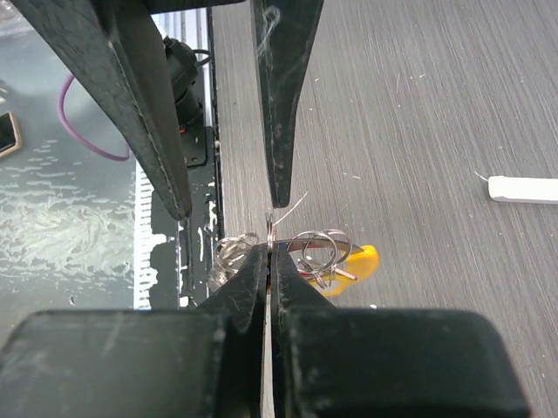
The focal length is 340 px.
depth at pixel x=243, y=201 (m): 0.509
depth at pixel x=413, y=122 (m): 0.515
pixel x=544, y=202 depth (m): 0.448
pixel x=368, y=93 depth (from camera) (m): 0.539
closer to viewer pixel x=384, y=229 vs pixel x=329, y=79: pixel x=384, y=229
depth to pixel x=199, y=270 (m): 0.484
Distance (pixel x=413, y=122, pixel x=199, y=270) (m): 0.386
